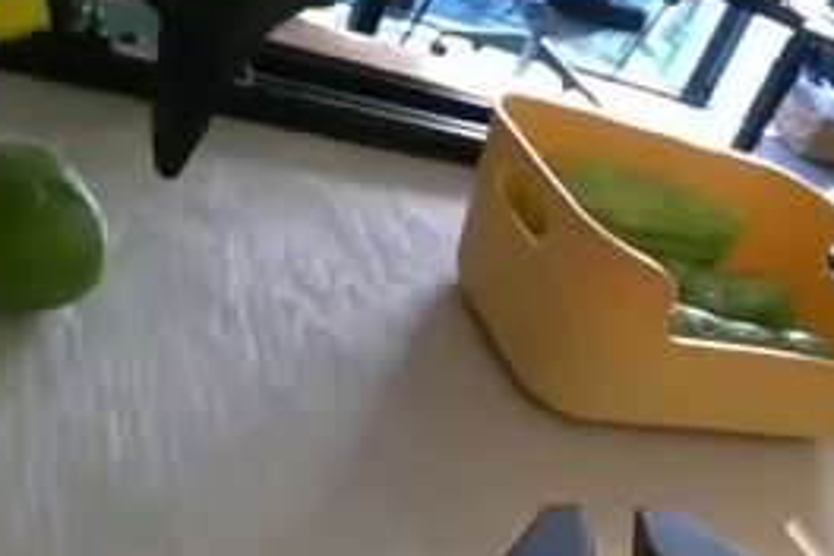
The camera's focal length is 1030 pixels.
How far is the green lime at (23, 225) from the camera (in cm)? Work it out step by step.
Actual span ≈ 4.9 cm
Opposite edges: (3, 146), (44, 308)
Apparent span = sqrt((44 - 3)^2 + (308 - 146)^2) = 167 px
Depth = focal length * actual span / apparent span = 1030 * 4.9 / 167 = 30.2 cm
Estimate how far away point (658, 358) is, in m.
0.382
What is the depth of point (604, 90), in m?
4.123
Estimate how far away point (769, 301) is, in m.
0.492
